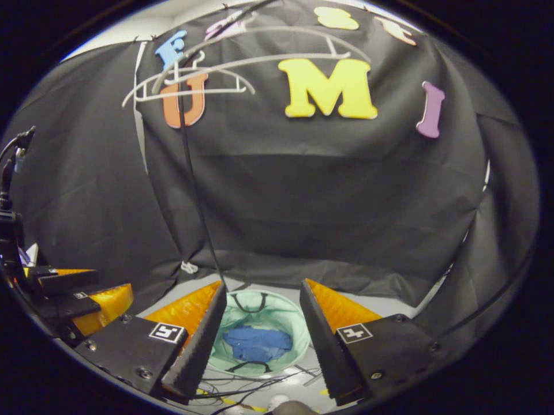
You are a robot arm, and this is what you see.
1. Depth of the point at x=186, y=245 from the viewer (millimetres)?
1056 millimetres
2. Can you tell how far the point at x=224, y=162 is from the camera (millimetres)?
762 millimetres
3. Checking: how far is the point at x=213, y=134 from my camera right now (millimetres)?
712 millimetres
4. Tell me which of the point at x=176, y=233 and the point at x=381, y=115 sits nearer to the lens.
the point at x=381, y=115
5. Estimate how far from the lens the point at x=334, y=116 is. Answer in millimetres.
571 millimetres
